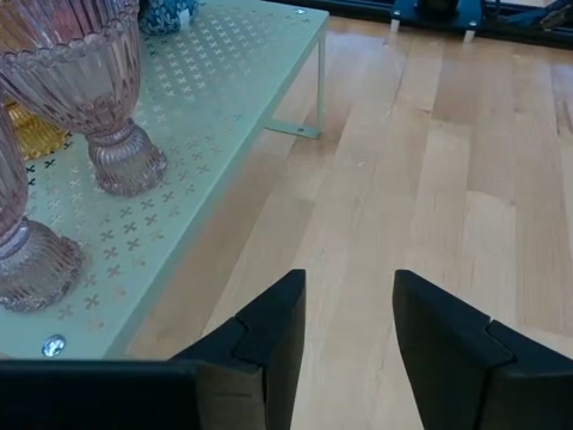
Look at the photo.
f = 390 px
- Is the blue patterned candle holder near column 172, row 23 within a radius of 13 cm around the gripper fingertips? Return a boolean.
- false
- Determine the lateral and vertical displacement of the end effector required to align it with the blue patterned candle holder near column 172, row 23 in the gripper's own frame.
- left: 12.0 cm and up: 9.6 cm
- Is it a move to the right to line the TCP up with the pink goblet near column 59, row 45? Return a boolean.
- false
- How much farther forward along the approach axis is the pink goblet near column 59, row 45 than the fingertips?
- 5.3 cm
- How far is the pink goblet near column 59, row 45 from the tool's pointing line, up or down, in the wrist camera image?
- up: 6.7 cm
